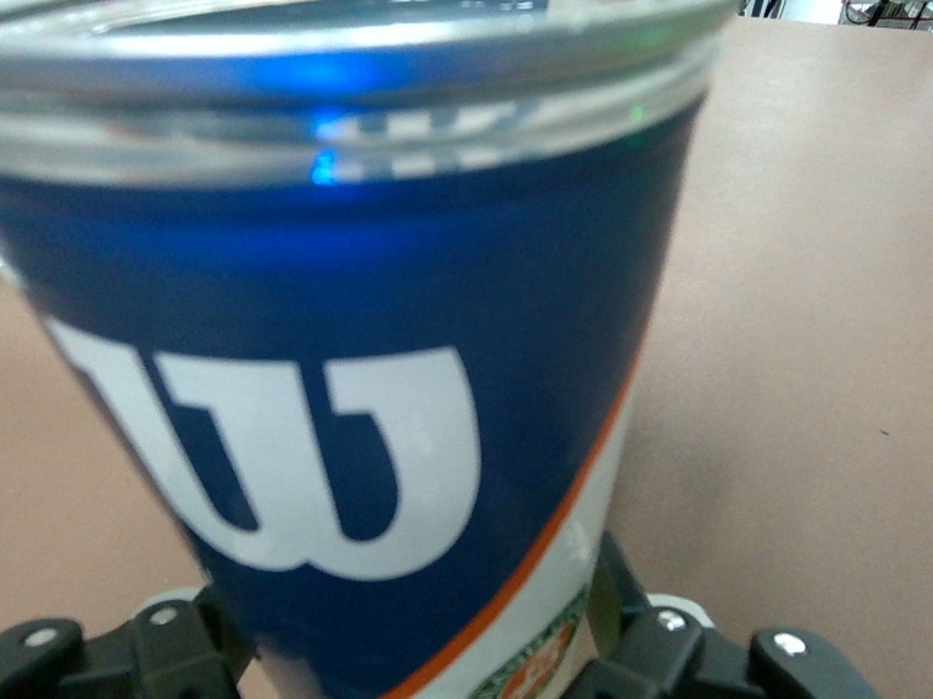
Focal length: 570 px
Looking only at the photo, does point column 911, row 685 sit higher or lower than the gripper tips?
lower
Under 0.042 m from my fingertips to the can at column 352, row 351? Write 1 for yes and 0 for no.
0
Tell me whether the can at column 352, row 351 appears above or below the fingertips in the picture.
above
